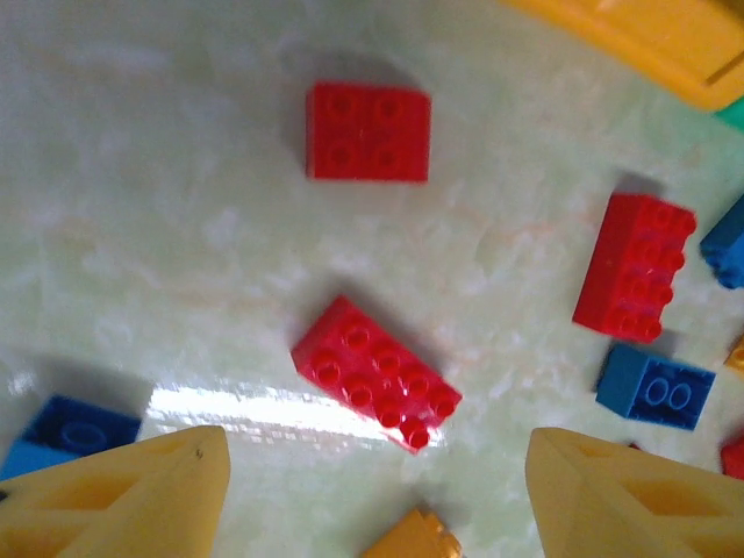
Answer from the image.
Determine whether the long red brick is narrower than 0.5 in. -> No
